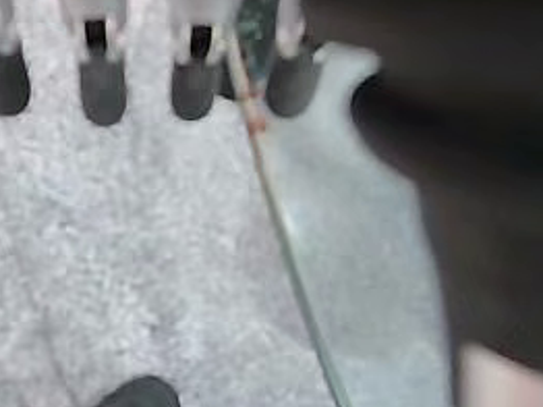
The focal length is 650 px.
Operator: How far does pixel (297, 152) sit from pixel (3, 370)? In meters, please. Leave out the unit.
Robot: 0.386
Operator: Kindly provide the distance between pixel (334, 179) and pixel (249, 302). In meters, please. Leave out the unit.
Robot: 0.167
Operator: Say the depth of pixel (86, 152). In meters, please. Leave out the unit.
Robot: 0.662
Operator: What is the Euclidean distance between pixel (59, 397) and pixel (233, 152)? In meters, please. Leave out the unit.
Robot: 0.313
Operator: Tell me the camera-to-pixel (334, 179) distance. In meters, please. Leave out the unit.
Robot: 0.727
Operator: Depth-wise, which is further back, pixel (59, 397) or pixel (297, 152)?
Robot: pixel (297, 152)
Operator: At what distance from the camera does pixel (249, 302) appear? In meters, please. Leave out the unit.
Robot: 0.662
